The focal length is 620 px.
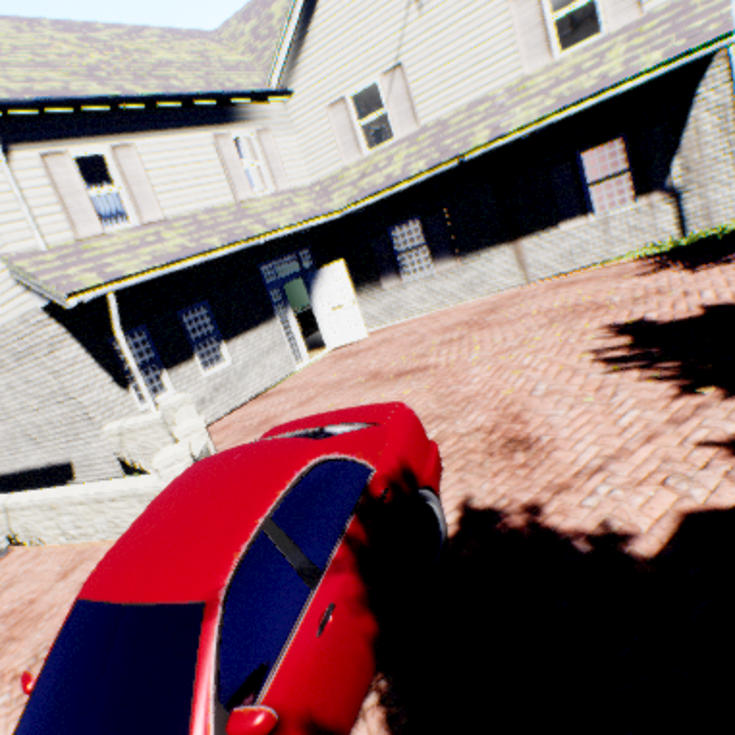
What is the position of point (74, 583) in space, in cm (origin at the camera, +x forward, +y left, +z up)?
(711, 372, -273)

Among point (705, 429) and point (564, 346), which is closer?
point (705, 429)

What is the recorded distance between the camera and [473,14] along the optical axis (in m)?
15.9

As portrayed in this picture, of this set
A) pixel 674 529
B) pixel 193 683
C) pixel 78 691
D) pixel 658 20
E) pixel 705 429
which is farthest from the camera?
pixel 658 20

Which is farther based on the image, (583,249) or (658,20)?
(583,249)

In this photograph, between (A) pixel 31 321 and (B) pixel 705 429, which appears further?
(A) pixel 31 321

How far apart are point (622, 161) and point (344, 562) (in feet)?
59.1

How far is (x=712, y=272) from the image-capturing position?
10285 mm

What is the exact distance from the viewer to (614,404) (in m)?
6.50

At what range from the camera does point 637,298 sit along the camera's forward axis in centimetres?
1035

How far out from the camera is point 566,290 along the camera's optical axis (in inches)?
540

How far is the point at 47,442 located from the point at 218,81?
34.1 feet

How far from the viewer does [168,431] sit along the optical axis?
10.5 metres

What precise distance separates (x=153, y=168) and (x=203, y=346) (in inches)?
157

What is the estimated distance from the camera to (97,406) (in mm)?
11472

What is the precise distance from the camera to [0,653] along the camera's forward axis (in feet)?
20.0

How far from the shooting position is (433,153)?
16.3 meters

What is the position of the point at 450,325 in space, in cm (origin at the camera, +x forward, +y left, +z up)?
(1525, -186, 88)

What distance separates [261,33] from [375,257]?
8.70 m

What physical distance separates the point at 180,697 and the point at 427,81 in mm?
16424

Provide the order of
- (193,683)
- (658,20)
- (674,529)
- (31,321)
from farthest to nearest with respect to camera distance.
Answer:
(658,20)
(31,321)
(674,529)
(193,683)

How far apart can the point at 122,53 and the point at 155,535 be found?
1700 centimetres

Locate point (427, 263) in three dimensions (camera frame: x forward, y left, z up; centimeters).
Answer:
(2254, -191, 339)
